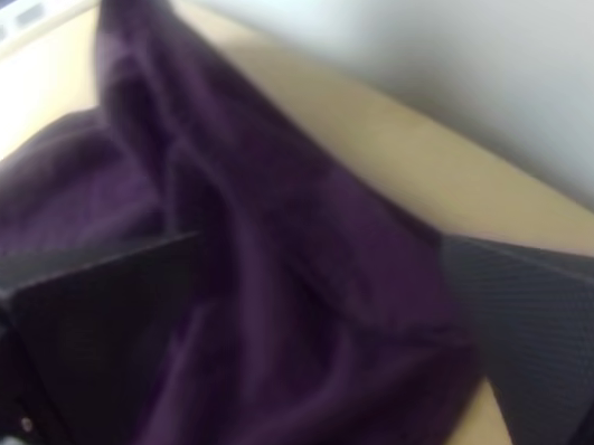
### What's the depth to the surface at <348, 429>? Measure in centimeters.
19.7 cm

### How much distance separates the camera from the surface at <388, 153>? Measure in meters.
0.340 m

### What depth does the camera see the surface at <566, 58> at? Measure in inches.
11.6 in

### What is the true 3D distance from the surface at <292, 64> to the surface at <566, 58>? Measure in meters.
0.311 m

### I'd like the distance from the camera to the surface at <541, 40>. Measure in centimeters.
30.5 cm

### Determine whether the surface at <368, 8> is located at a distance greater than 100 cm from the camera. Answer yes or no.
no

